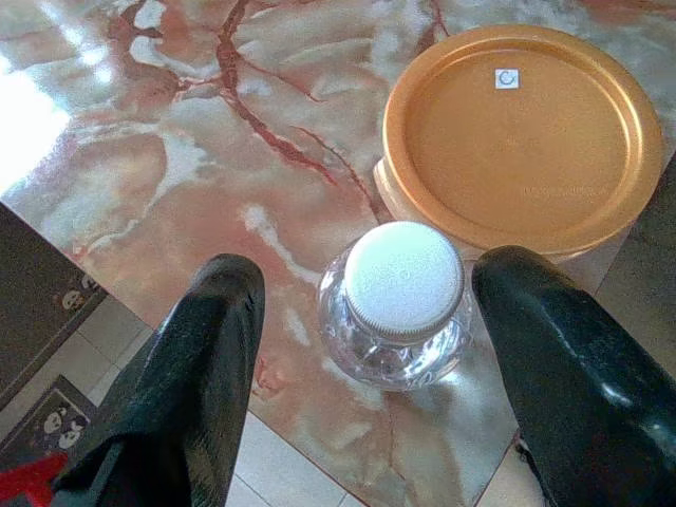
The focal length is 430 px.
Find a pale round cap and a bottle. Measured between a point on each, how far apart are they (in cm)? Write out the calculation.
Pale round cap: pixel (402, 268), depth ≈ 9.8 cm
Bottle: pixel (395, 301), depth ≈ 9.7 cm
Gap across the image ≈ 0.8 cm
Depth gap = 9.8 - 9.7 = 0.1 cm
Distance = √(gap across the image² + depth gap²) = √(0.8² + 0.1²) = 0.8 cm
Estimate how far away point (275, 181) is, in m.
0.257
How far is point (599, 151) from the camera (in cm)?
19.9
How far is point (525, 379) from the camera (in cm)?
8.1
